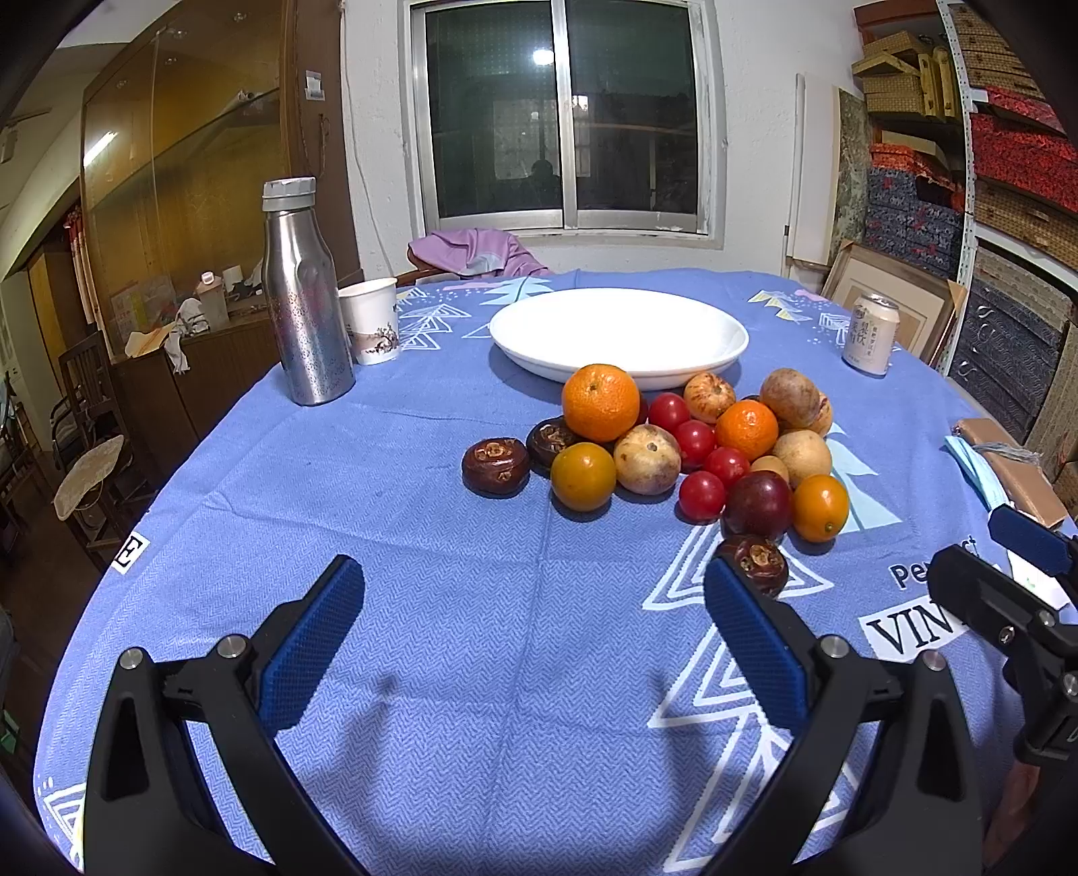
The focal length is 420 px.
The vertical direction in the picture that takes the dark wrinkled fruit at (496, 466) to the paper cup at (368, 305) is up.
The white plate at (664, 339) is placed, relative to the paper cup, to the right in this shot.
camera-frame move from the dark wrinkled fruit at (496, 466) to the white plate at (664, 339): 16.3 cm to the right, 12.6 cm up and 17.8 cm forward
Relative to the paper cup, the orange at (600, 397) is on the right in the image.
